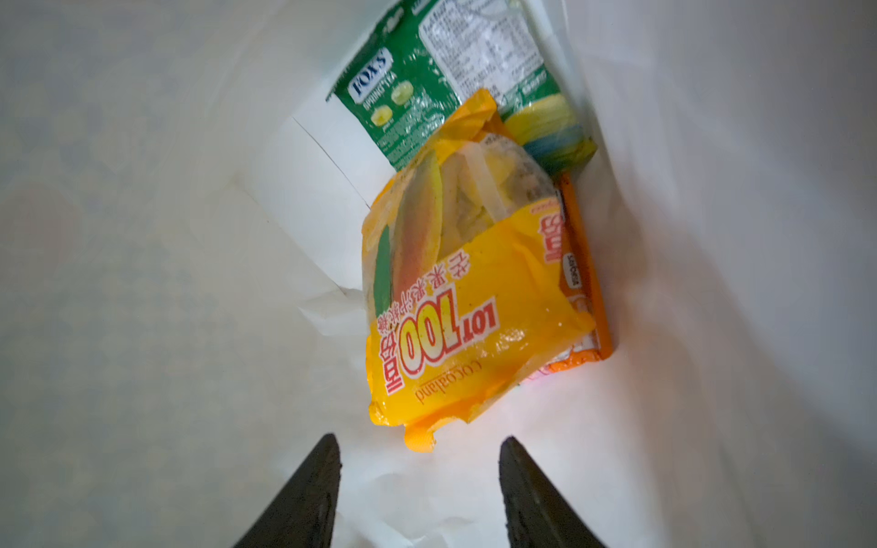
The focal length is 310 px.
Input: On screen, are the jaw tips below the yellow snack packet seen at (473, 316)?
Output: Yes.
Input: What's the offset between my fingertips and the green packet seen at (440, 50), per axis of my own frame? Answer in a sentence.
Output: The displacement from the fingertips to the green packet seen at (440, 50) in the end-effector frame is 1.5 cm to the right, 11.9 cm up and 16.2 cm forward.
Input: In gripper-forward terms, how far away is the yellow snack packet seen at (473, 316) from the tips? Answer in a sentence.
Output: The approach-axis offset between the TCP and the yellow snack packet seen at (473, 316) is 5.0 cm.
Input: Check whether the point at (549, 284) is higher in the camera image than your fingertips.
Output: Yes.
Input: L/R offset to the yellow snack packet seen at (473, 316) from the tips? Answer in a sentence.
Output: The lateral shift required before the jaws line up with the yellow snack packet seen at (473, 316) is 2.5 cm to the right.
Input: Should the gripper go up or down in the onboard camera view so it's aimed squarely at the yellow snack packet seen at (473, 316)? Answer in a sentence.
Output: The gripper, to aim squarely at the yellow snack packet seen at (473, 316), must move in the image up.
